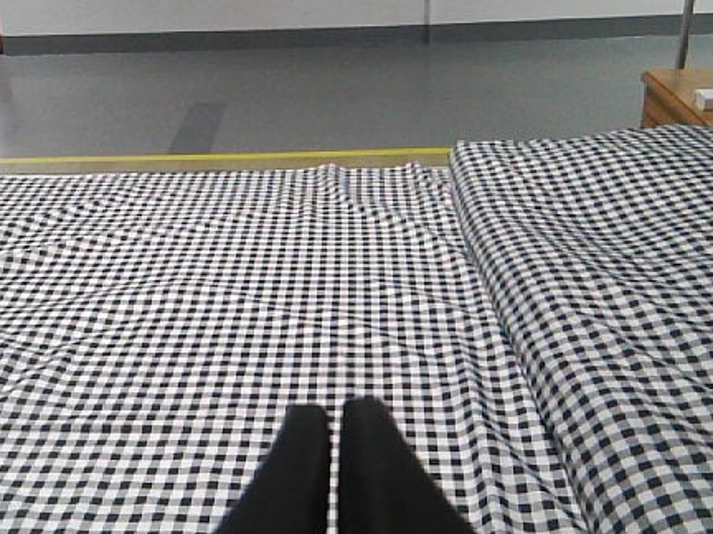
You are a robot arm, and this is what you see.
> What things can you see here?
I can see a checkered cloth, two dark gripper fingers, a yellow strip, a grey floor, a pale wall, a thin pole and part of a wooden piece of furniture.
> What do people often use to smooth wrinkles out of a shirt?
A clothes iron
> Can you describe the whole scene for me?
A black-and-white checkered cloth with soft wrinkles covers most of the view, with a raised part on the right. Two dark gripper fingers reach in from the bottom. Behind the cloth are a yellow strip, a grey floor and a pale wall, with part of a wooden piece of furniture at the upper right.
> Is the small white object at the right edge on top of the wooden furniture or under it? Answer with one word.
On
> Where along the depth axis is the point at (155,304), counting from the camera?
It's 1.063m away.
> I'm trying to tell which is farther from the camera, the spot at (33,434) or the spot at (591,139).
The spot at (591,139) sits farther back.
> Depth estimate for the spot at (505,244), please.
1.067m or so.
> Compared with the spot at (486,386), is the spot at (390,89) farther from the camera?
Yes
